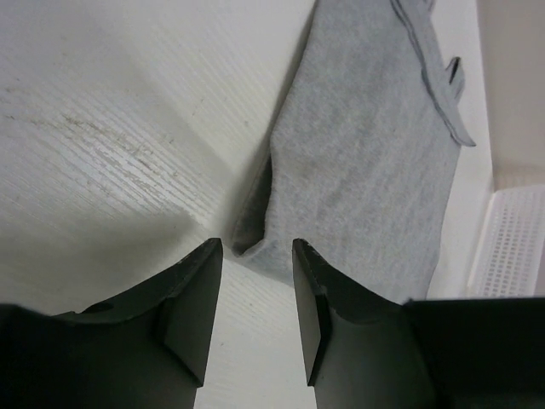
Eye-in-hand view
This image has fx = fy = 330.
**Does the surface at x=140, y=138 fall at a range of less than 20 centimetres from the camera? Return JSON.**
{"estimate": true}

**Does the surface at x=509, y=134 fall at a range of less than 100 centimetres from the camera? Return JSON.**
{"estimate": true}

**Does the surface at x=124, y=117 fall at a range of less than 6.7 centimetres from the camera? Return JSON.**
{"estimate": false}

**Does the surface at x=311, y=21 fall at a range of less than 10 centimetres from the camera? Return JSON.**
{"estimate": false}

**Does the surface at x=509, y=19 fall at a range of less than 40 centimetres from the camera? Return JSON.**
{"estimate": false}

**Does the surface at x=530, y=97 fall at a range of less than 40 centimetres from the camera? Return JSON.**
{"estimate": false}

